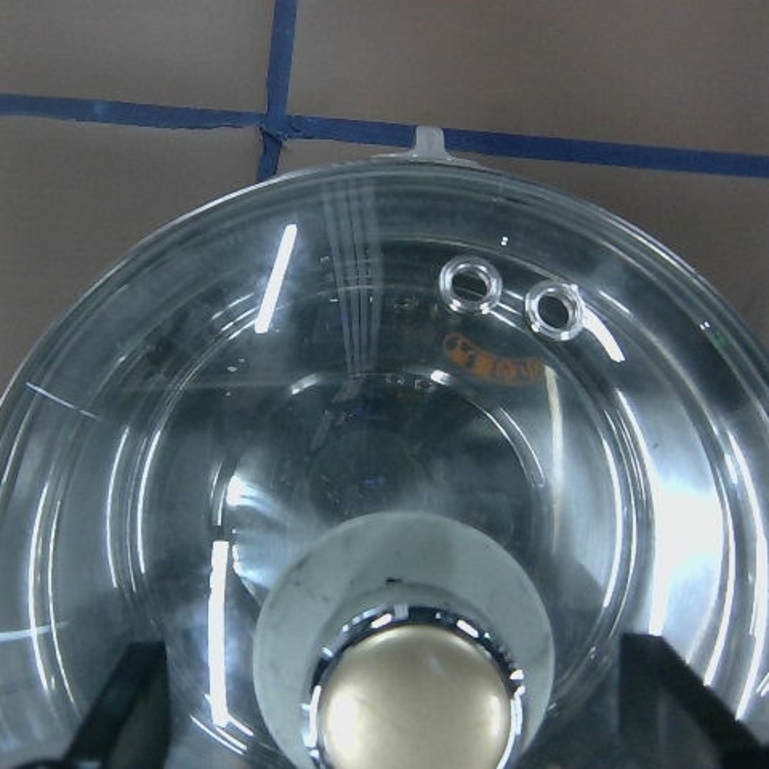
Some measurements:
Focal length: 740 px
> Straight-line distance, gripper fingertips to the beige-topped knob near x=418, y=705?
about 1.7 cm
